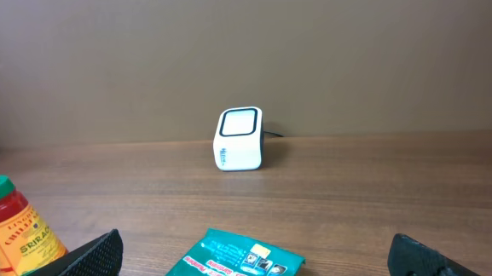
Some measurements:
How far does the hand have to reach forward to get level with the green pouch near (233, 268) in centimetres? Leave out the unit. 14.5
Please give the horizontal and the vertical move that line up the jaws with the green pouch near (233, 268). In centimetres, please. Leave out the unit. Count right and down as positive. -2.5, 17.5
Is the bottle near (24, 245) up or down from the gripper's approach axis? down
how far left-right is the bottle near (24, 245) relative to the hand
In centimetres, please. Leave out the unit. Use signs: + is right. -22.9
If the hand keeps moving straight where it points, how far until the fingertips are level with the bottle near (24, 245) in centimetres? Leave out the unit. 13.1
